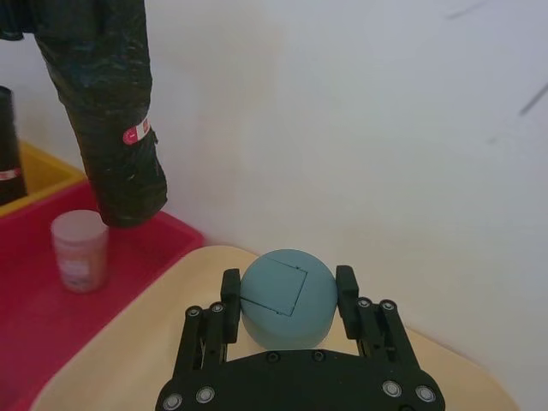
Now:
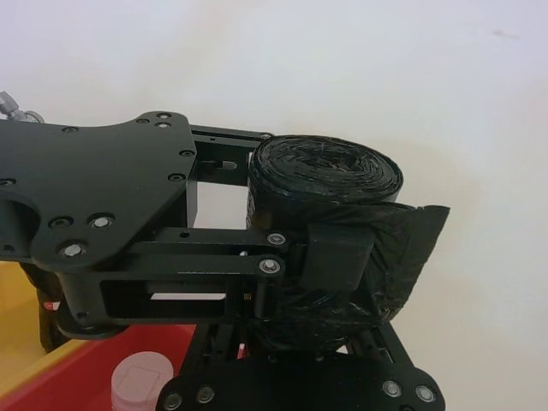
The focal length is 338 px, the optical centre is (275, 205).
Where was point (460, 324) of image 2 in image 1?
[336, 171]
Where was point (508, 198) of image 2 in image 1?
[368, 60]
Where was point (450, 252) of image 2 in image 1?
[329, 109]
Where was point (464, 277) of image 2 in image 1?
[339, 131]
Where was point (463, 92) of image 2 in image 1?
out of view
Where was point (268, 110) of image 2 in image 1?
out of view
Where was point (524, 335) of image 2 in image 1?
[378, 174]
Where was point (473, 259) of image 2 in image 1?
[345, 115]
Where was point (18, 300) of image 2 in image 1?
out of view
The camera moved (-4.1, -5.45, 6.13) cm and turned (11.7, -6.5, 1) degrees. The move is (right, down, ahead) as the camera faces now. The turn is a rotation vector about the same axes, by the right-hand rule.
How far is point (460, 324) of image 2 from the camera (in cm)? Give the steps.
Match in image 1: (336, 171)
Lens distortion: small
Corrected for the turn = (336, 171) rotated by (-11.7, 6.5, -1) degrees = (377, 239)
Shift in y = 239 − 324 = -85 px
Pixels from centre = 239 − 205 = 34 px
Depth = (focal length × move down − pixels from centre × move ahead) ÷ shift = (338 × (-5.45) − 34 × 6.13) ÷ (-85) = (-1842.1 − 208.42) ÷ (-85) = -2050.52 ÷ (-85) = 24.1 cm
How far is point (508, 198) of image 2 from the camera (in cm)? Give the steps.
Match in image 1: (368, 60)
Lens distortion: small
Corrected for the turn = (368, 60) rotated by (-11.7, 6.5, -1) degrees = (401, 131)
Shift in x = 401 − 508 = -107 px
Pixels from centre = 401 − 275 = 126 px
Depth = (focal length × move right − pixels from centre × move ahead) ÷ shift = (338 × (-4.1) − 126 × 6.13) ÷ (-107) = (-1385.8 − 772.38) ÷ (-107) = -2158.18 ÷ (-107) = 20.2 cm
